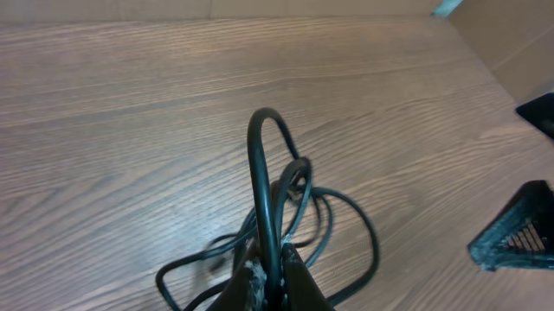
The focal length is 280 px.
1. 30 cm — is pixel [268, 121] closer than that to the camera? (Y/N)
N
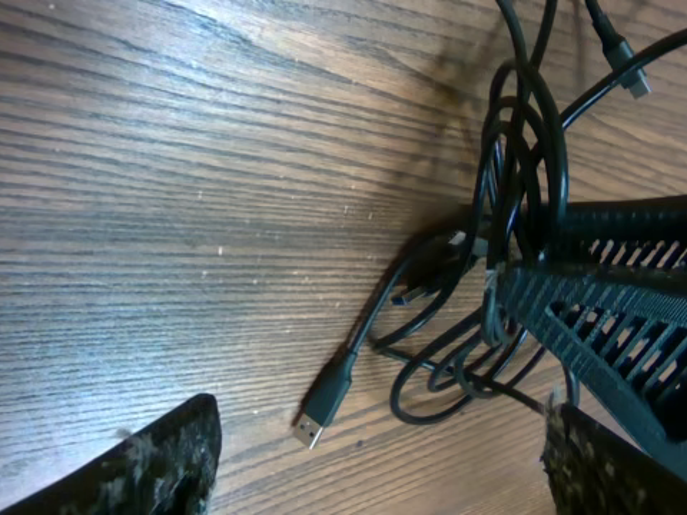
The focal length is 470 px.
2. 25 cm — is pixel [594, 216] closer than that to the camera? (Y/N)
Y
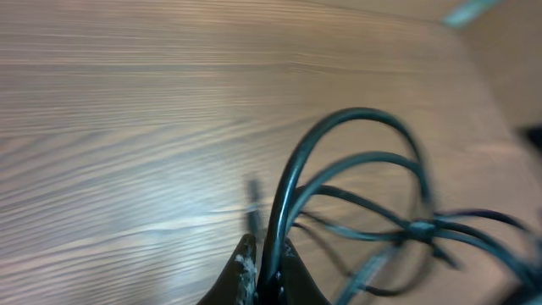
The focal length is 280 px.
3. 80 cm — is pixel [177, 159] closer than that to the camera? (Y/N)
Y
